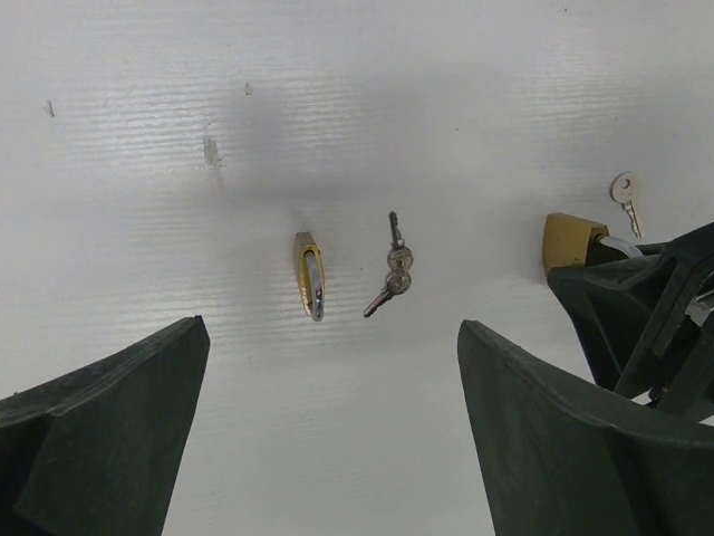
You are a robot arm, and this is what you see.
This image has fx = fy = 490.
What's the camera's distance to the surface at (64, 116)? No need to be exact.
22 centimetres.
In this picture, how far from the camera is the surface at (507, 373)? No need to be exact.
10 centimetres.
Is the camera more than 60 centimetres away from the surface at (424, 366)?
No.
